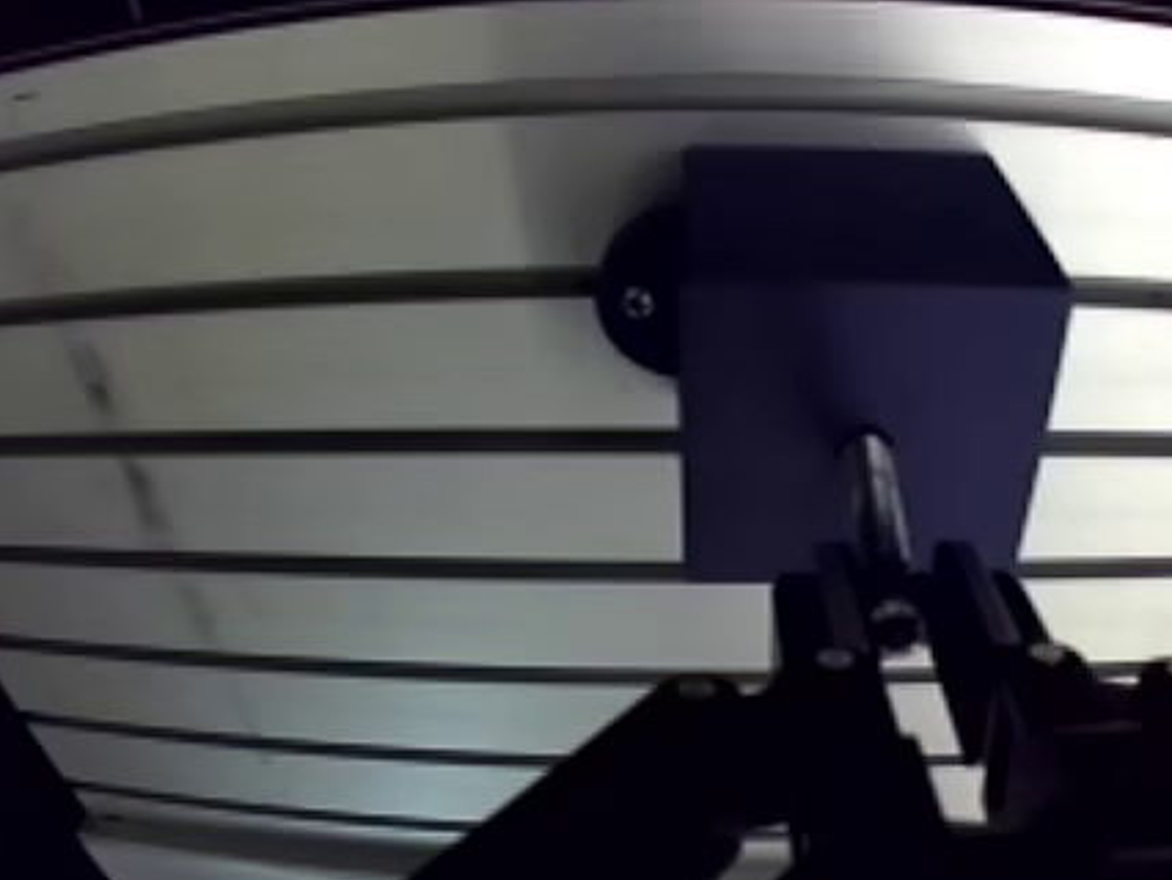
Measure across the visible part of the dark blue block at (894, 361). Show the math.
Actual size ≈ 7.4 cm
Edge pixels: (677, 365), (1060, 358)
Apparent size = √((1060 − 677)² + (365 − 358)²) = 383 px
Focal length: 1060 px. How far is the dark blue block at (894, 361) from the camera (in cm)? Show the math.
Distance = focal length × actual size / apparent size = 1060 × 7.4 / 383 = 20.5 cm
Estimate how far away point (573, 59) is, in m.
0.229
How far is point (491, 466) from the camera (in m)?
0.303
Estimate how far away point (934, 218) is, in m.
0.210
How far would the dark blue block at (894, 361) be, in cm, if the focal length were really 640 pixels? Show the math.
Distance = focal length × actual size / apparent size = 640 × 7.4 / 383 = 12.4 cm
